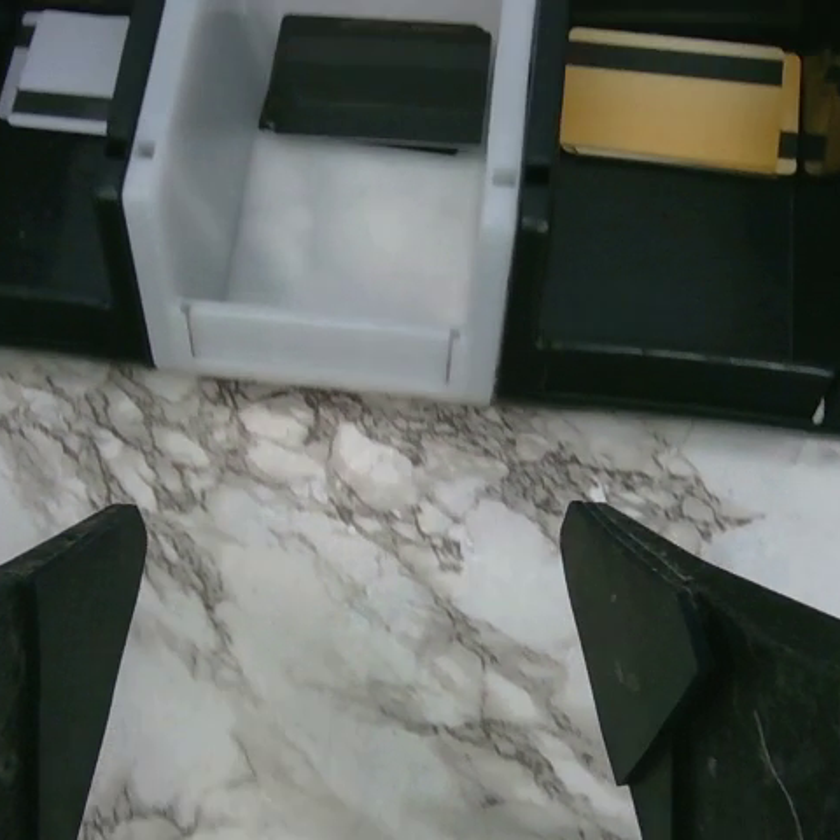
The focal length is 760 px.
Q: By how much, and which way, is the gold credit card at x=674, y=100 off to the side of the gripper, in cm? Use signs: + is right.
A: 12
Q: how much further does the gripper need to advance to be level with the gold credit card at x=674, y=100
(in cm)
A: 21
